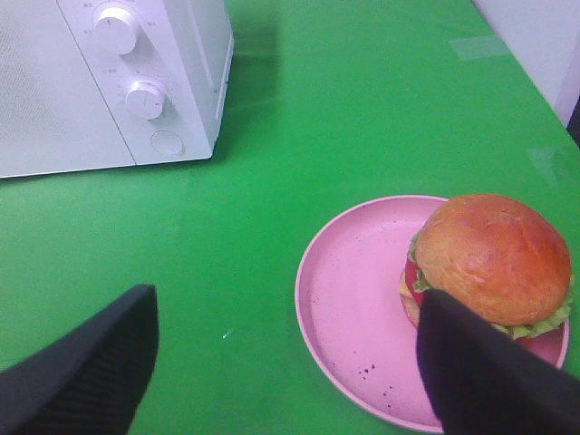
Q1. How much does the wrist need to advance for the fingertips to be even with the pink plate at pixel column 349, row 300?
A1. 24.2 centimetres.

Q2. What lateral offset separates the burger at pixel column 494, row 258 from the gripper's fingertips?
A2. Right by 13.5 centimetres.

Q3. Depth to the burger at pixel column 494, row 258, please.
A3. 29.5 centimetres.

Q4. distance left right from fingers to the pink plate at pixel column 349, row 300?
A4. Right by 5.7 centimetres.

